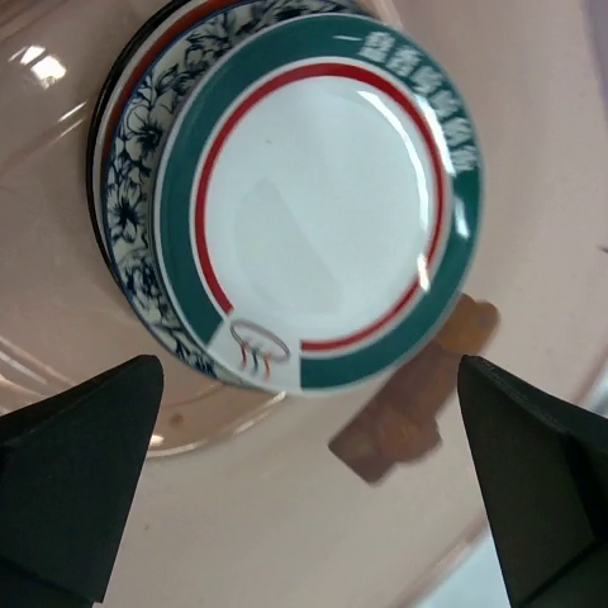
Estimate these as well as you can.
- Is less or more of the blue floral plate located at 131,234 found on the photo's left half than on its right half?
- more
- Measuring sideways from the blue floral plate located at 131,234, which edge of the frame, left or right, could a ruler reach only in the longest distance?
- right
